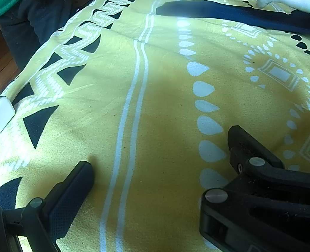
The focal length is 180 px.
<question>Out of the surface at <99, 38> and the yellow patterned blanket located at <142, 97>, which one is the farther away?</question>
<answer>surface at <99, 38></answer>
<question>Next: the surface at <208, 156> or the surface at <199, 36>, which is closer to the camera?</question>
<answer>surface at <208, 156></answer>
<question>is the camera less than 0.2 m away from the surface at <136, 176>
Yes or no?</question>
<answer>Yes</answer>
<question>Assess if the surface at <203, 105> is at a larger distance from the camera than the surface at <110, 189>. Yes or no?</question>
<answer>Yes</answer>
